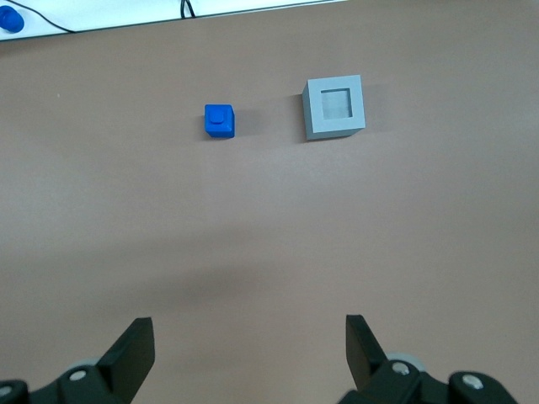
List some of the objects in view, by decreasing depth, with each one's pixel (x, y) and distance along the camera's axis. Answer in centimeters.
- light blue square box: [333, 107]; 55.2 cm
- small blue cube: [219, 119]; 54.8 cm

